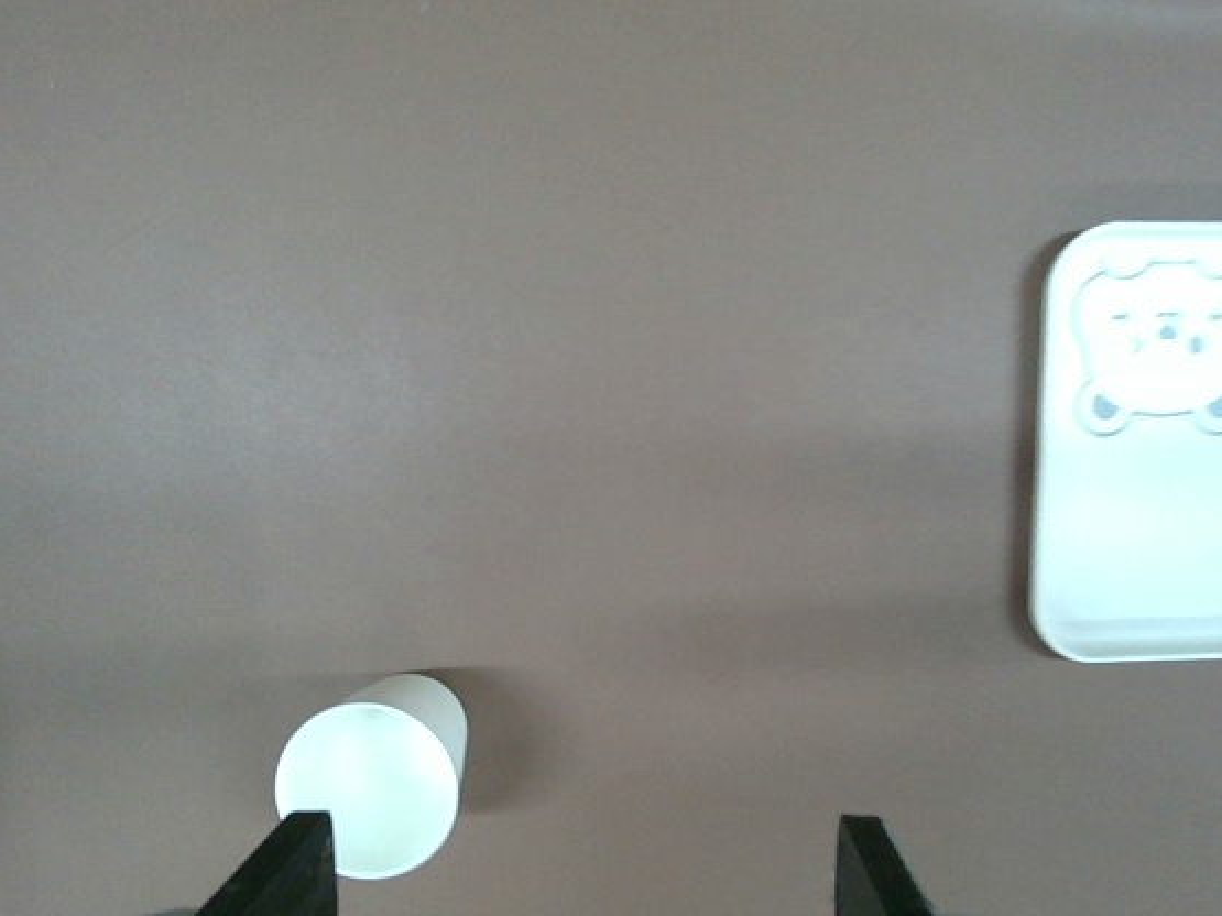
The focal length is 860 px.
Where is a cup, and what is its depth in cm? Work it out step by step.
Pixel: (375, 760)
Endpoints: (322, 711), (447, 836)
Size in pixels = √((447 - 322)² + (836 - 711)²) = 177 px
Physical size ≈ 7.4 cm
Depth = focal length × physical size / size in pixels = 860 × 7.4 / 177 = 36.0 cm
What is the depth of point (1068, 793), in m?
0.462
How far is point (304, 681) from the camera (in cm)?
43.2
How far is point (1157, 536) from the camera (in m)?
0.445
